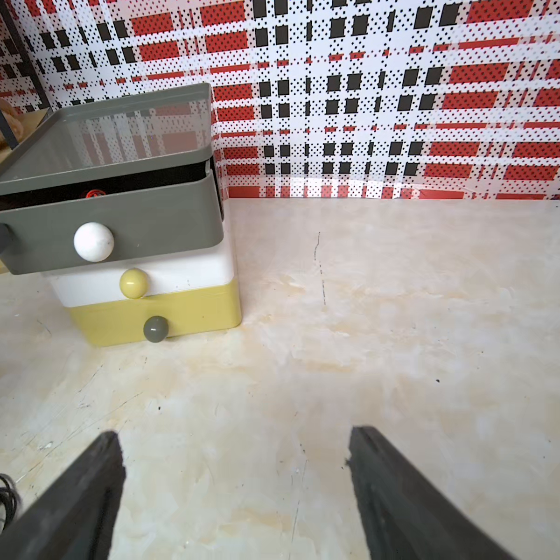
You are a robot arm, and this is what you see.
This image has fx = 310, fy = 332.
How far past the fingertips, in the pointing direction, is the glossy round knob near (157,325)? Report lengths in inches.
about 9.2 in

What is the separation between the fingertips and the yellow knob near (133,283)? Report lengths in inches.
about 9.5 in

Tell me the sideways distance I'd have to cover to line up with the glossy round knob near (157,325). Report lengths in inches.
left: 3.5 in

If we only count the gripper's forward direction, how far is the round white knob near (92,240) from the fingertips? Report lengths in inches.
about 7.2 in

